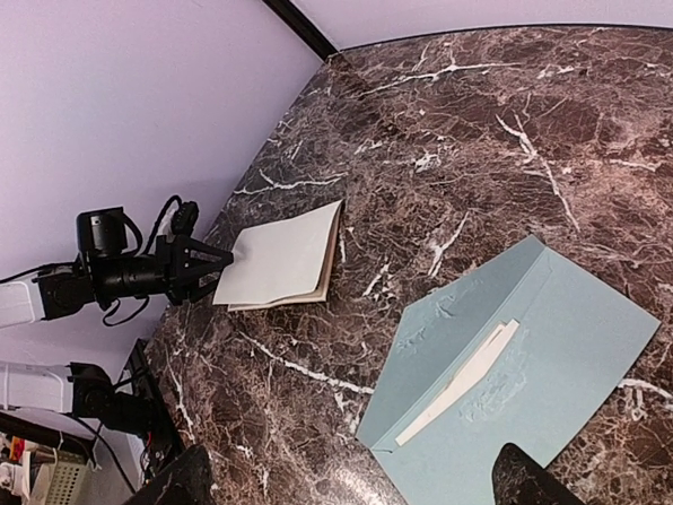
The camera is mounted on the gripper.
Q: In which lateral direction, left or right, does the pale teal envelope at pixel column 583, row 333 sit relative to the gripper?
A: That's right.
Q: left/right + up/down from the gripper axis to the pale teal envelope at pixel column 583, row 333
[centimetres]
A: It's 16.1 cm to the right and 5.3 cm down.
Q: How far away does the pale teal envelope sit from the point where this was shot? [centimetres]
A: Depth: 23.4 cm.
